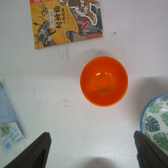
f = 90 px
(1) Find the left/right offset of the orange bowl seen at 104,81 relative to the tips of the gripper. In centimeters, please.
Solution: My estimate is 3.3 centimeters to the right.
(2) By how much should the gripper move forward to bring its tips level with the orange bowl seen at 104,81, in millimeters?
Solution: About 177 millimeters.
